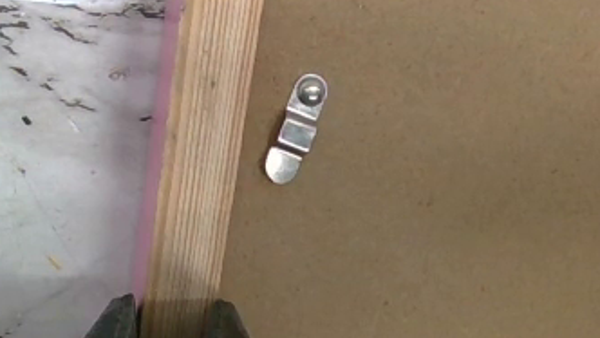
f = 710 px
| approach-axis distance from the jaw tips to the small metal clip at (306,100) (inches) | 1.4 |
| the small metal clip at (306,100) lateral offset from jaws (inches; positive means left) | -1.1 |
